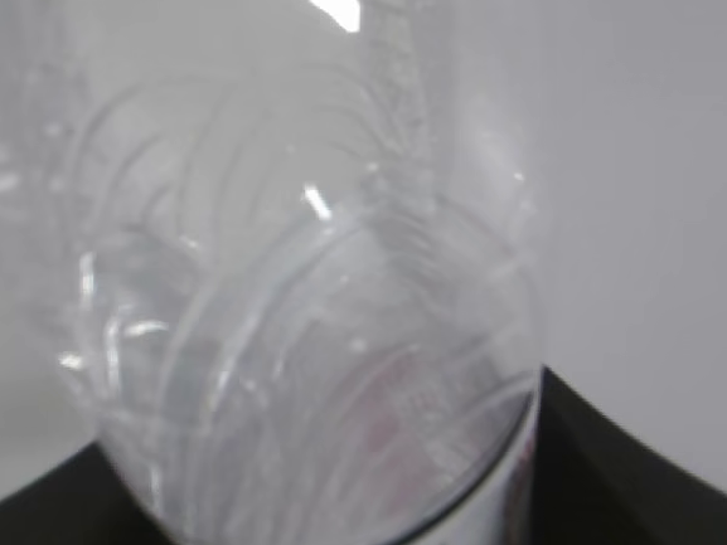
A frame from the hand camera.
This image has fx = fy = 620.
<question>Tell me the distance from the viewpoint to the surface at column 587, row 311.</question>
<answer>29.8 cm</answer>
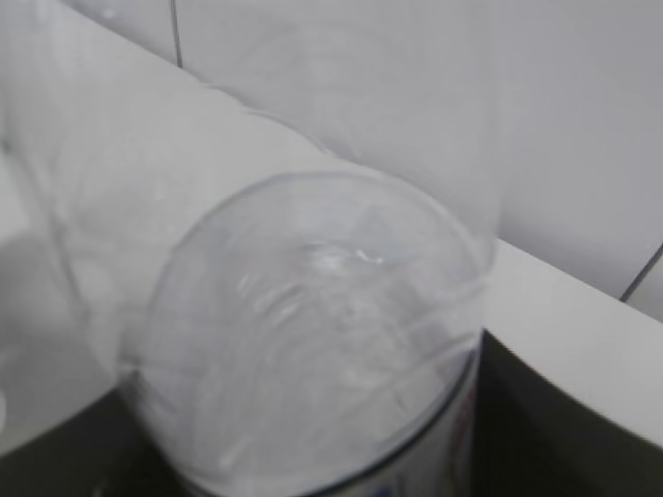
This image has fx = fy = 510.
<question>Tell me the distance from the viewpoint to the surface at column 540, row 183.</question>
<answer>33.2 cm</answer>
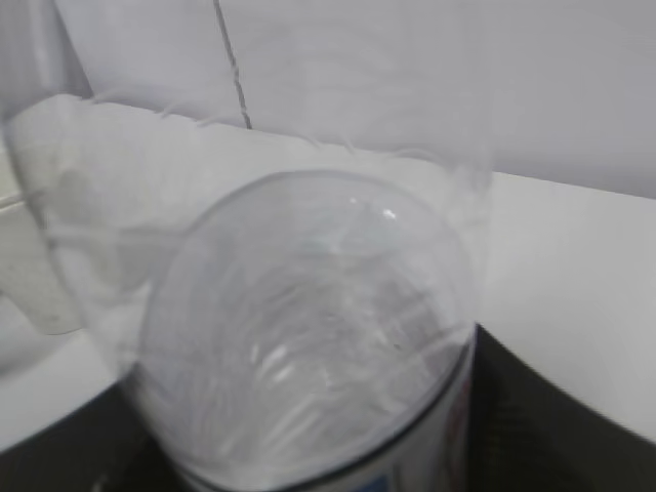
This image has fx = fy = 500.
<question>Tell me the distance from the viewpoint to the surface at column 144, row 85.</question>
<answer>59.1 cm</answer>
